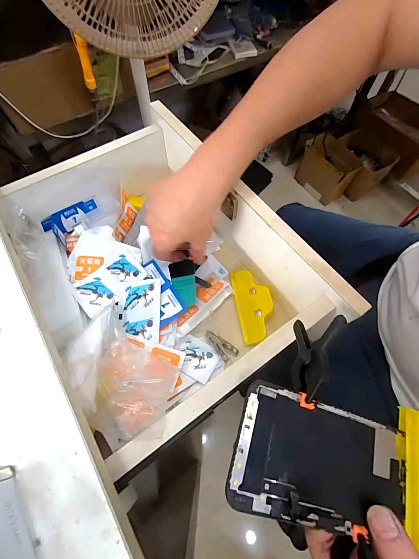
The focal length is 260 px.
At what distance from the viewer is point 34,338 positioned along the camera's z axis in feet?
0.66

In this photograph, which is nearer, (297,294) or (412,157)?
(297,294)

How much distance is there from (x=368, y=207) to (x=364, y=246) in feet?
2.73

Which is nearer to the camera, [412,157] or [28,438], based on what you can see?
[28,438]

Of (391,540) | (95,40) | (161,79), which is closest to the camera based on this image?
(391,540)

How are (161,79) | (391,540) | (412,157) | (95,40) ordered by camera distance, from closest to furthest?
(391,540) < (95,40) < (161,79) < (412,157)

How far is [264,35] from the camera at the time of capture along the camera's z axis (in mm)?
794

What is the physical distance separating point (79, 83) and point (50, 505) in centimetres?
74.3

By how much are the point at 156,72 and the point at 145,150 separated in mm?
514

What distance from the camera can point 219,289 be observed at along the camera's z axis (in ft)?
1.16

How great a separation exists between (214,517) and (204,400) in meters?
0.76

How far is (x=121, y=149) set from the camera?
13.89 inches

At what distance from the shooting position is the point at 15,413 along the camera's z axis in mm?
181

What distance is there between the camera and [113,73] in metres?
0.60

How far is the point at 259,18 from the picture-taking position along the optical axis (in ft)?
2.56

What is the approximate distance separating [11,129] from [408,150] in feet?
4.73

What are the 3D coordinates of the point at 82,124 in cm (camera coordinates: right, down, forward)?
(-33.2, -40.4, 65.9)

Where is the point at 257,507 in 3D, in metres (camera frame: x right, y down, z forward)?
(0.027, 0.131, 0.156)

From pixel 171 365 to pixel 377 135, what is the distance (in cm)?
132.1

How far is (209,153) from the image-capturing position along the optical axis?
0.24 meters

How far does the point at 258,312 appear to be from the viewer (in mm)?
341

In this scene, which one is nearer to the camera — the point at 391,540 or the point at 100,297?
the point at 391,540

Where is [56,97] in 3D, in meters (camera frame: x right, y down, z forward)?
(-0.348, -0.415, 0.572)
